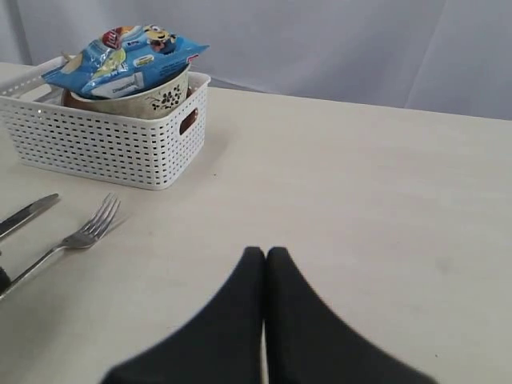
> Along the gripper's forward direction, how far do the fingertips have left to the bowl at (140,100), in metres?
Approximately 0.289 metres.
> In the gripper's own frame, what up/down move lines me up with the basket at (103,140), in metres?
You'd move 0.037 metres down.
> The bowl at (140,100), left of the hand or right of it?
That's left.
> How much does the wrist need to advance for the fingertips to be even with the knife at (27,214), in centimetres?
The knife at (27,214) is 26.6 centimetres ahead.
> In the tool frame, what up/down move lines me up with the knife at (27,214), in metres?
Move 0.105 metres down.
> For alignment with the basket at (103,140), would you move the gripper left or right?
From what I can see, left.
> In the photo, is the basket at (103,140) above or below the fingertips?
In the photo, the basket at (103,140) is above the fingertips.
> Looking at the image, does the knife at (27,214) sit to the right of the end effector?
no
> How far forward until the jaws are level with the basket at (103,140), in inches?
11.9 inches in the pointing direction.
